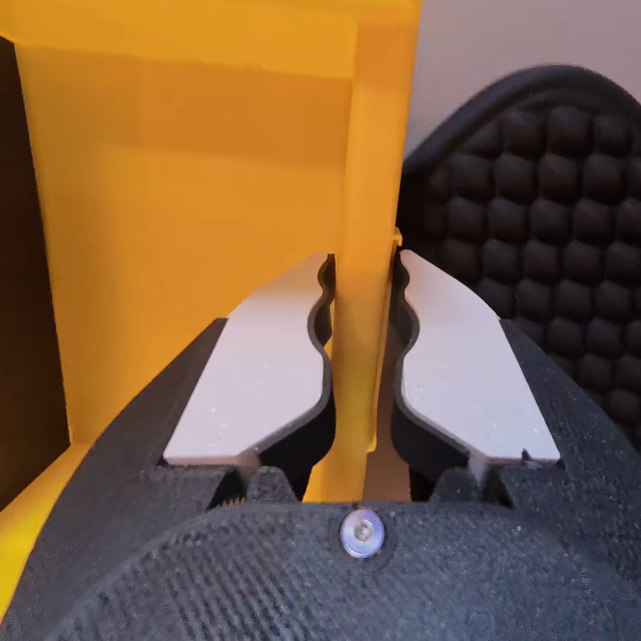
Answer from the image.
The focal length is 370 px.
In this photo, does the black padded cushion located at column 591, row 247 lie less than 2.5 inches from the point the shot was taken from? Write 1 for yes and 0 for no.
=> 0
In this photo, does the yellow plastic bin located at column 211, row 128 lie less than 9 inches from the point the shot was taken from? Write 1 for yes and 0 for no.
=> 1
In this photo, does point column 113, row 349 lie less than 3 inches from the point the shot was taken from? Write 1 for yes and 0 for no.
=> 0
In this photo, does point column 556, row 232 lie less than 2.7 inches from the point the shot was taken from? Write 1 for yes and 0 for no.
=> 0
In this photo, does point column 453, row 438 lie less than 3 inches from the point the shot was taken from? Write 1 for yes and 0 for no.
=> 1
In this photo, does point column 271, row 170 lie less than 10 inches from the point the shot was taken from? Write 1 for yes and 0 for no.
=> 1
